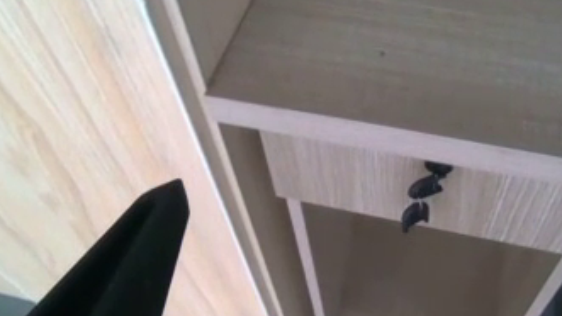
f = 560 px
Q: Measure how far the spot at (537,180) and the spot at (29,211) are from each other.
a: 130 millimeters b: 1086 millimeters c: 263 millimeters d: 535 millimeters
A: d
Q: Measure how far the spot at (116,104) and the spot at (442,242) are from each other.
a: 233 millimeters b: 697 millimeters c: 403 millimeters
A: b
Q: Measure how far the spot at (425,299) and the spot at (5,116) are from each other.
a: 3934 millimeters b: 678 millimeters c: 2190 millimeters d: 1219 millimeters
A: b
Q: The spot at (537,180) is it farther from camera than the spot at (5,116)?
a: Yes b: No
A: b
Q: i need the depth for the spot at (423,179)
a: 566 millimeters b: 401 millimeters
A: b
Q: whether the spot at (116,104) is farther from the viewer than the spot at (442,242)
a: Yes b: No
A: b
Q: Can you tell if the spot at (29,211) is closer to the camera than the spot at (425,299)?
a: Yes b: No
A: a
